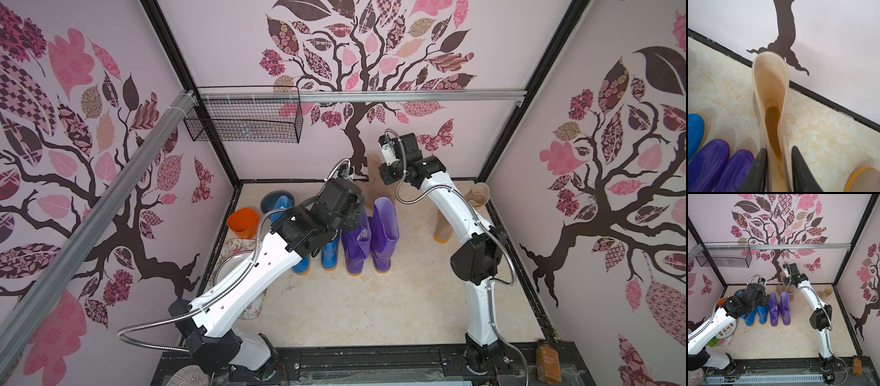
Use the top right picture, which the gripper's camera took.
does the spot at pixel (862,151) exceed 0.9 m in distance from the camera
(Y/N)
N
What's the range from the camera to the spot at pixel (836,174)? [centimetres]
34.1
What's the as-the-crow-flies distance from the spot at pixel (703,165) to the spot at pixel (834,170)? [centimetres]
36.2
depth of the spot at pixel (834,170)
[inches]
13.6
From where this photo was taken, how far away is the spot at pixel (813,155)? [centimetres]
34.8
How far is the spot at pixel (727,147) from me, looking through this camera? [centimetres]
28.2
